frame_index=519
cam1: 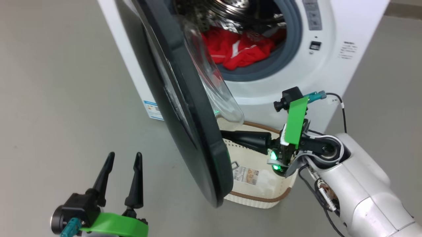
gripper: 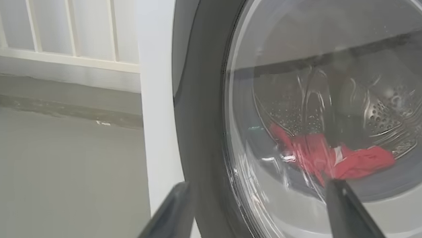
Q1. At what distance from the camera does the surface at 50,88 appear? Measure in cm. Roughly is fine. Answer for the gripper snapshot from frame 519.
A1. about 156 cm

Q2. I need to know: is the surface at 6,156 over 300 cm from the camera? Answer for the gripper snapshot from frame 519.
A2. no

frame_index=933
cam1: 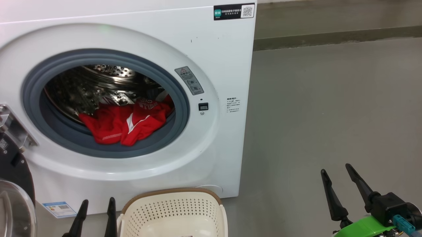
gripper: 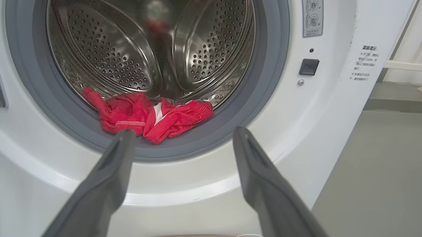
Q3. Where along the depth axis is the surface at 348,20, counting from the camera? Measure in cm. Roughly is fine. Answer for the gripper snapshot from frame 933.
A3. about 31 cm

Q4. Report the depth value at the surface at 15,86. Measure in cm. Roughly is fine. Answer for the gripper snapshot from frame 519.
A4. about 157 cm

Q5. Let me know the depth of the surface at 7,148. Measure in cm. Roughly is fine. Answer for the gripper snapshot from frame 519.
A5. about 132 cm

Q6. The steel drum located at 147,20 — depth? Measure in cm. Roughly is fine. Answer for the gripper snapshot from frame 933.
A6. about 61 cm

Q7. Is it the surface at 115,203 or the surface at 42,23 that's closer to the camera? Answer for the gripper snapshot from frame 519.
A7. the surface at 115,203

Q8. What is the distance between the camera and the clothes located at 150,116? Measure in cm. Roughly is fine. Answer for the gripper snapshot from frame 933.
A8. about 40 cm

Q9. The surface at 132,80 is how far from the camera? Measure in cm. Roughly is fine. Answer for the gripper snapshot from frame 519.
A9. about 148 cm

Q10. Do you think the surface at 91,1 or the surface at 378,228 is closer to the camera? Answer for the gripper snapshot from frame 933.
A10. the surface at 91,1

